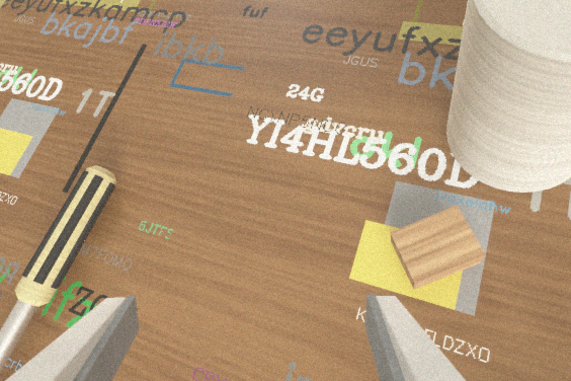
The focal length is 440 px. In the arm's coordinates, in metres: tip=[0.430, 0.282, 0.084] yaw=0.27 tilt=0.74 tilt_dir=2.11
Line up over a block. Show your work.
Block: pixel (436, 247)
Where the gripper would land if it went straight down: (305, 334)
Error right in the picture: about 0.054 m
Error up in the picture: about 0.029 m
Picture right, in the arm's axes = (cos(yaw), sin(yaw)) = (cos(0.27), sin(0.27)) = (0.964, 0.267)
Picture up, in the arm's axes = (-sin(yaw), cos(yaw)) = (-0.267, 0.964)
Move = error right * picture right + error up * picture up = 0.054 * (0.964, 0.267) + 0.029 * (-0.267, 0.964) = (0.044, 0.042) m
Goal = tip + move = (0.430, 0.282) + (0.044, 0.042) = (0.474, 0.324) m
Distance to move = sqrt(0.044^2 + 0.042^2) = 0.061 m
Already lined up (within 0.02 m)? 0.061 >= 0.02, so no
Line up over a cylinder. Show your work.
Cylinder: pixel (535, 59)
Where the gripper would land if it went straight down: (305, 334)
Error right in the picture: about 0.078 m
Error up in the picture: about 0.058 m
Picture right, in the arm's axes = (cos(yaw), sin(yaw)) = (cos(0.27), sin(0.27)) = (0.964, 0.267)
Picture up, in the arm's axes = (-sin(yaw), cos(yaw)) = (-0.267, 0.964)
Move = error right * picture right + error up * picture up = 0.078 * (0.964, 0.267) + 0.058 * (-0.267, 0.964) = (0.060, 0.077) m
Goal = tip + move = (0.430, 0.282) + (0.060, 0.077) = (0.490, 0.359) m
Distance to move = sqrt(0.060^2 + 0.077^2) = 0.098 m
Already lined up (within 0.02 m)? 0.098 >= 0.02, so no
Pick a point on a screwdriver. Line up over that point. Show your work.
Screwdriver: pixel (45, 273)
Where the gripper would land if it went straight down: (305, 334)
Error right in the picture: about -0.118 m
Error up in the picture: about 0.028 m
Picture right, in the arm's axes = (cos(yaw), sin(yaw)) = (cos(0.27), sin(0.27)) = (0.964, 0.267)
Picture up, in the arm's axes = (-sin(yaw), cos(yaw)) = (-0.267, 0.964)
Move = error right * picture right + error up * picture up = -0.118 * (0.964, 0.267) + 0.028 * (-0.267, 0.964) = (-0.121, -0.005) m
Goal = tip + move = (0.430, 0.282) + (-0.121, -0.005) = (0.309, 0.277) m
Distance to move = sqrt((-0.121)^2 + (-0.005)^2) = 0.121 m
Already lined up (within 0.02 m)? 0.121 >= 0.02, so no
